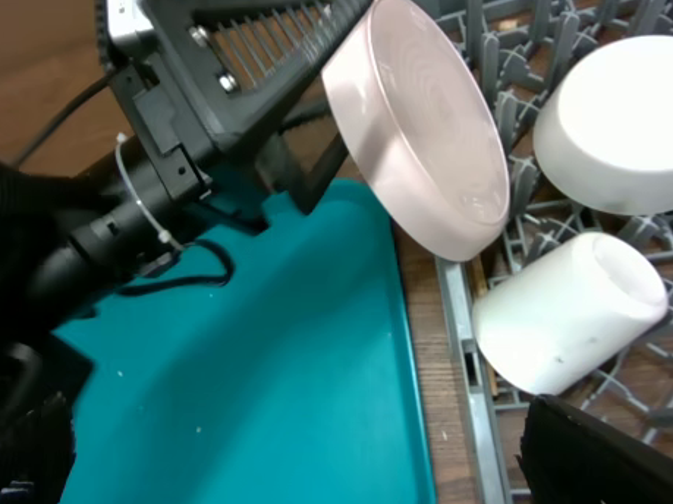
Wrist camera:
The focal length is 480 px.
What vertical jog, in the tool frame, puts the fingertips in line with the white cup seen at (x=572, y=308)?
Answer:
6.2cm down
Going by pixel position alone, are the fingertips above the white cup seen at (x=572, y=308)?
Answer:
No
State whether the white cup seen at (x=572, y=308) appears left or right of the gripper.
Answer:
Right
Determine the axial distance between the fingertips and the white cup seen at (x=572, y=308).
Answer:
14.1cm
